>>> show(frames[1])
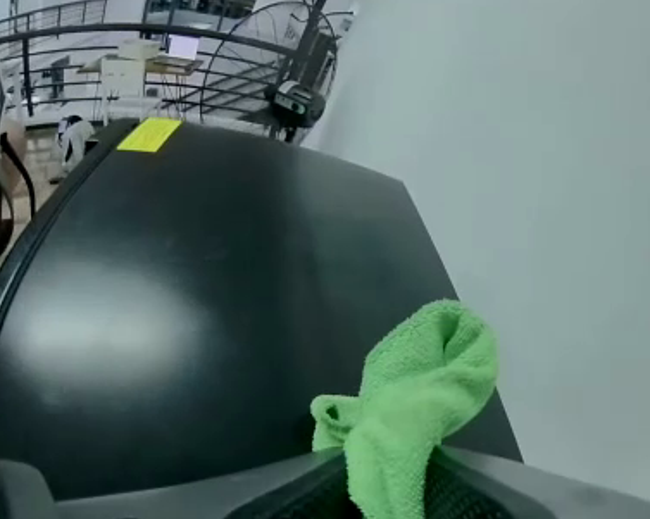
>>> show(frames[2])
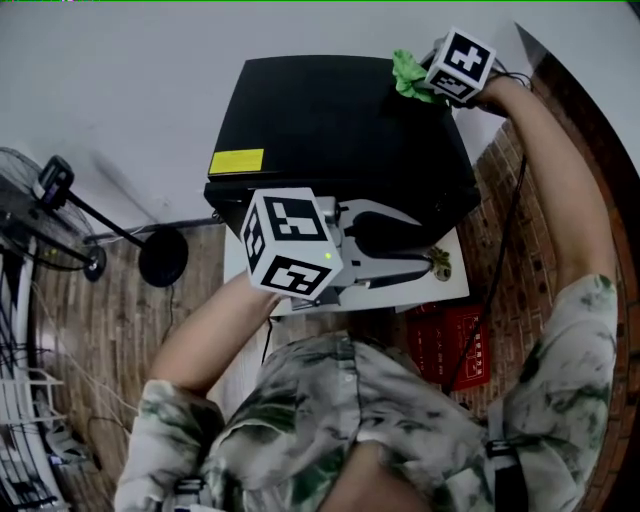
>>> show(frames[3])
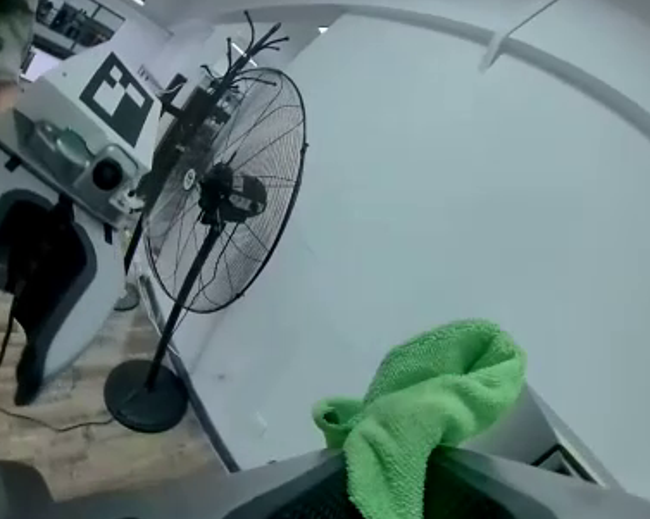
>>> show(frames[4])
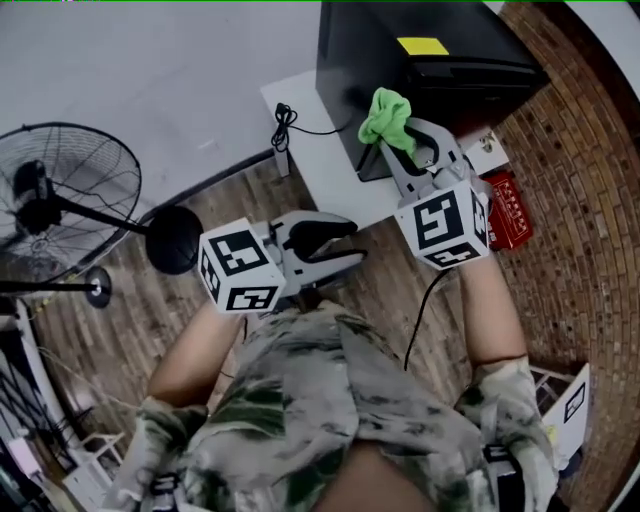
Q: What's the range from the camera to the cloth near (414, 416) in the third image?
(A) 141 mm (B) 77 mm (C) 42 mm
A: (B)
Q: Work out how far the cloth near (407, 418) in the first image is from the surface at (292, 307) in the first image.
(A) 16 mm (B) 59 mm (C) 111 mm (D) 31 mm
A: (C)
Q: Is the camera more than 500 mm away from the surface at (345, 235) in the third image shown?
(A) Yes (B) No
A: (A)
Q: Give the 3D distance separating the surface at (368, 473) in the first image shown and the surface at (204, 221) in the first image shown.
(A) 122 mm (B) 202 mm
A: (B)
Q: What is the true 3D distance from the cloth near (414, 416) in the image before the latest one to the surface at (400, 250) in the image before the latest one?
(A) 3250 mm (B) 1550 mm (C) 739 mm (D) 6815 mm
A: (C)
